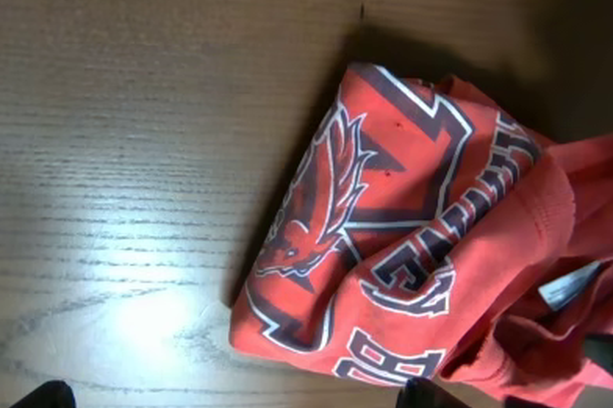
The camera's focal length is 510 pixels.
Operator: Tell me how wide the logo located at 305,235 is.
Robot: Around 0.032 metres across.
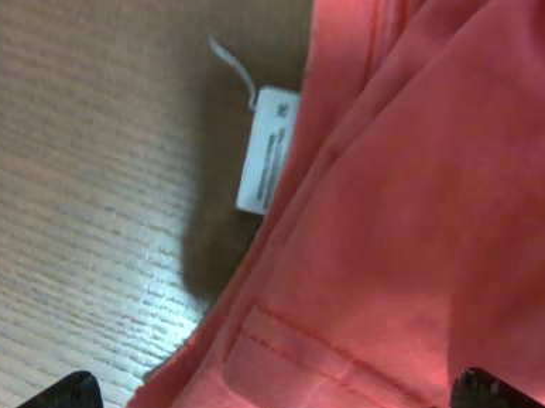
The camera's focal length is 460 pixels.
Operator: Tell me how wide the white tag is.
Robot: Around 0.010 metres across.
